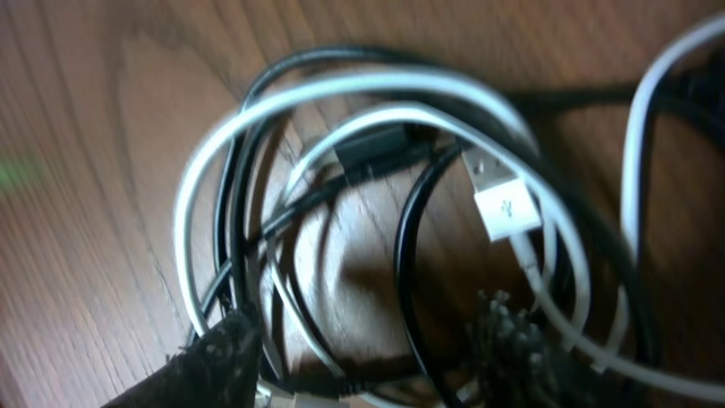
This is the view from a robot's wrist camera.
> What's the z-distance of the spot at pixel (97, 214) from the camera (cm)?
14.7
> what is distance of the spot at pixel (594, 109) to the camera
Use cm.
9.3
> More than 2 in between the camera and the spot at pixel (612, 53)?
yes
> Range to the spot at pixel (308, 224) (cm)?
11.9
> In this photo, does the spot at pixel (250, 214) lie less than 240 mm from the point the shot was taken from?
yes
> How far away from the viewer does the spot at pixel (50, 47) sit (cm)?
14.6
